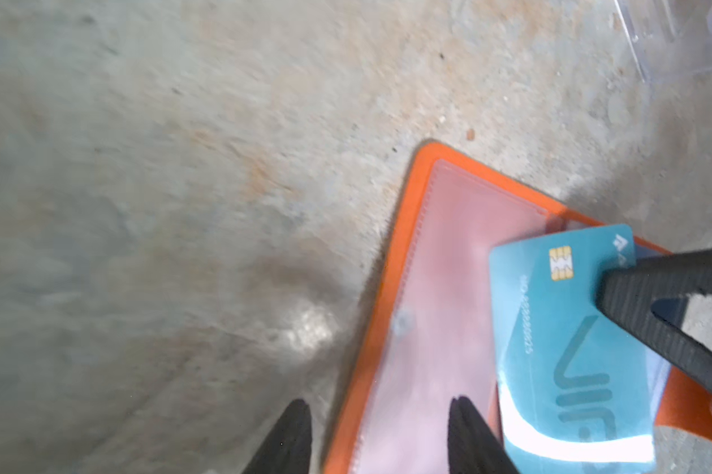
Q: left or right to line up w/ the card holder at column 418, row 309? Answer in JSON.
A: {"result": "right"}
Q: Tell me whether the jaws would still fall short of the card holder at column 418, row 309 once pushed 20mm along their axis. Answer in JSON.
A: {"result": true}
